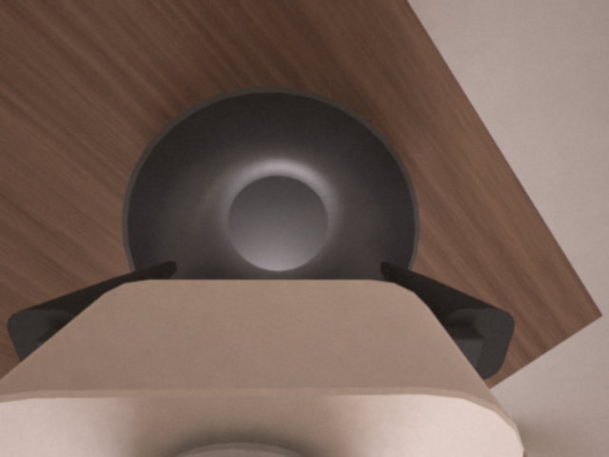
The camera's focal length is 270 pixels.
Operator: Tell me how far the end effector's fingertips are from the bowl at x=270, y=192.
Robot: ~0.073 m
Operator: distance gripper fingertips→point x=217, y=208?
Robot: ~0.082 m
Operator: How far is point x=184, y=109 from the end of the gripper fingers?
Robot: ~0.126 m
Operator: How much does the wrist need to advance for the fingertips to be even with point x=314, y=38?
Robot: ~0.073 m
